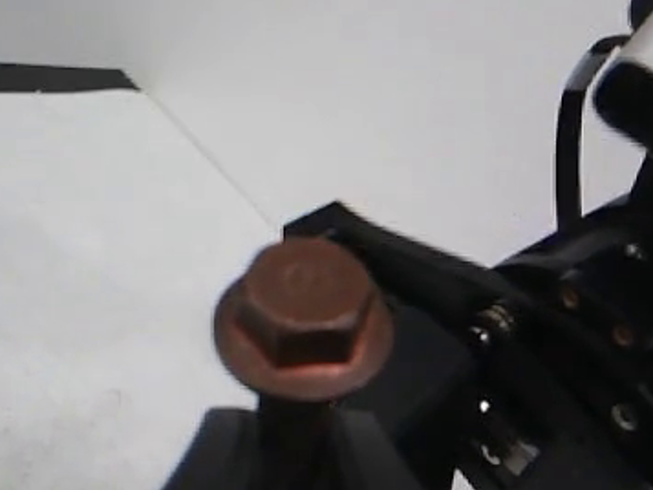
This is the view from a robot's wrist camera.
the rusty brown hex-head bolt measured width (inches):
0.7
